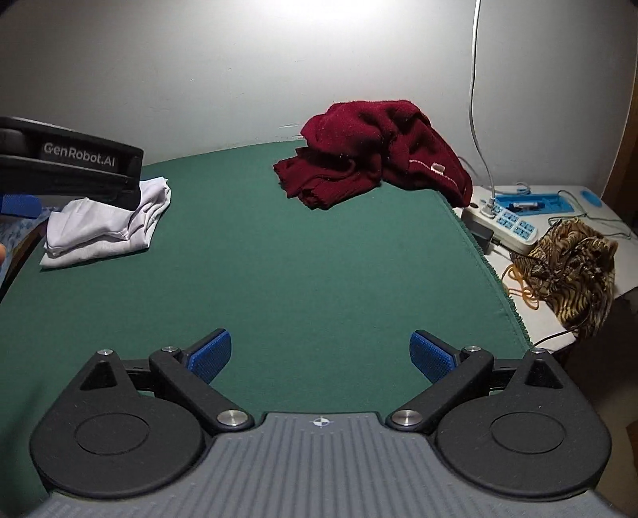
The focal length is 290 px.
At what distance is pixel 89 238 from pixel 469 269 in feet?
1.725

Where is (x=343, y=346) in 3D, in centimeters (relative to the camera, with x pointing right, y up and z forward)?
(1.9, -7.4, 25.3)

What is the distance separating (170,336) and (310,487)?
275 millimetres

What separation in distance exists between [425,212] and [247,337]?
0.918 feet

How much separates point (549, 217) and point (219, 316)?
2.491 feet

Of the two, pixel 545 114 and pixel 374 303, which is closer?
pixel 374 303

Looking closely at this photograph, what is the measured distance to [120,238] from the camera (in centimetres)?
36.0

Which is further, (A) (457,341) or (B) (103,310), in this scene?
(B) (103,310)

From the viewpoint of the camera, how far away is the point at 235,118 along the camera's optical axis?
1.866 feet

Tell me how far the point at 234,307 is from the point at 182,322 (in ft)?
0.191

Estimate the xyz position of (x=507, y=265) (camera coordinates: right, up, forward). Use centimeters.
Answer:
(34.3, -0.7, 47.4)

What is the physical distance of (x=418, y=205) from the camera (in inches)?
15.76

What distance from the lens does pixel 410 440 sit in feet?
0.164

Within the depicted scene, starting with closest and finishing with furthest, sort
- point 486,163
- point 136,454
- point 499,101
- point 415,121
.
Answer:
point 136,454 < point 415,121 < point 499,101 < point 486,163

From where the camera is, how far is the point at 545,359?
7.2 cm

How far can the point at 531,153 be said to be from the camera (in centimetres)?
64.6

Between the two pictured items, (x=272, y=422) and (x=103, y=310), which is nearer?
(x=272, y=422)

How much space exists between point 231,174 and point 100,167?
16.43 inches

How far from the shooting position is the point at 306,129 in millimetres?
451

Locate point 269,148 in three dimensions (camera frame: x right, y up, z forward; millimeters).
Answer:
(-109, 236, 582)

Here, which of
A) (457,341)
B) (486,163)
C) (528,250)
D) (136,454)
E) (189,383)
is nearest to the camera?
(136,454)

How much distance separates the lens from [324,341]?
25.8cm

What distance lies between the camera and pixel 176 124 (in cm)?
55.6
